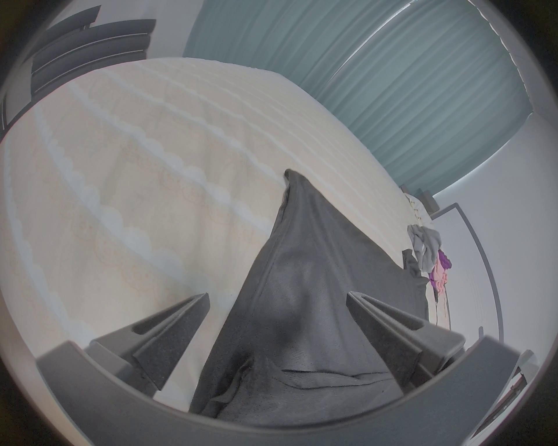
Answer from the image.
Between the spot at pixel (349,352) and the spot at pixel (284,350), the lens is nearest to the spot at pixel (284,350).
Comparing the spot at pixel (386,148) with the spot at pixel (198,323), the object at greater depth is the spot at pixel (386,148).
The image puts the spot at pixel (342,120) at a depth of 1.213 m.
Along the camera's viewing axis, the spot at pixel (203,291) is 0.095 m out.
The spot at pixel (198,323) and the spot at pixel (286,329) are 0.071 m apart.
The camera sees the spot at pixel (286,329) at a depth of 0.110 m.
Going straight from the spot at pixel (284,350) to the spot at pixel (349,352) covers 0.087 m.
